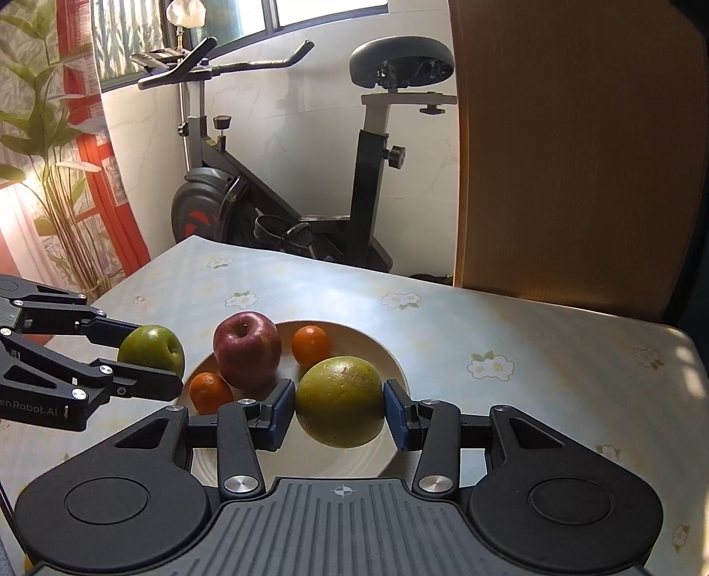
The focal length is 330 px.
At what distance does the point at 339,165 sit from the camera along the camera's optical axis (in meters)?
1.03

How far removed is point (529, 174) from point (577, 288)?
15.8cm

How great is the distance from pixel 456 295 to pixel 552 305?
0.401ft

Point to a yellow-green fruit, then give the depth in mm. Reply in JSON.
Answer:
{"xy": [339, 401], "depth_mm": 125}

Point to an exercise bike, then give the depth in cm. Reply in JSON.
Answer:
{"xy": [365, 188], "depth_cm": 73.6}

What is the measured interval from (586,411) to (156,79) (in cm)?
94.4

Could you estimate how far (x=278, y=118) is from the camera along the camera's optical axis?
3.319 ft

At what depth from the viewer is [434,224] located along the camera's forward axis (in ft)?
3.30

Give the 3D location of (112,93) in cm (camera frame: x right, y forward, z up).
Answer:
(-84.7, 80.3, 80.2)

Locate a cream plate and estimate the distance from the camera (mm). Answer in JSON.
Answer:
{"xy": [390, 359], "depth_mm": 268}

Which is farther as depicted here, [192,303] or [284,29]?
[284,29]

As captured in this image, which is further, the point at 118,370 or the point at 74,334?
the point at 74,334

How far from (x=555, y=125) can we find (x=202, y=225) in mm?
1075

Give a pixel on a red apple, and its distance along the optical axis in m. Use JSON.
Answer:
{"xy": [246, 346], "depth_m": 0.259}

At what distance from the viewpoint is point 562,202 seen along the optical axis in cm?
29.1

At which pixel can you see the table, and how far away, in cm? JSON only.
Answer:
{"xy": [532, 337], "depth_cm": 29.9}

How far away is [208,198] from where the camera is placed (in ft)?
3.16

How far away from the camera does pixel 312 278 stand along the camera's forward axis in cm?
44.2

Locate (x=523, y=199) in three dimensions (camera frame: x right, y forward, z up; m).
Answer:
(0.203, 0.315, 0.123)

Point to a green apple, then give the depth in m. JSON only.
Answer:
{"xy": [153, 348], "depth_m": 0.171}

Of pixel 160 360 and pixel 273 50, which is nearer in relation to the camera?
pixel 160 360

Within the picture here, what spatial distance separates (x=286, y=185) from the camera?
1.17m

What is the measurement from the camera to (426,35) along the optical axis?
64.6 cm
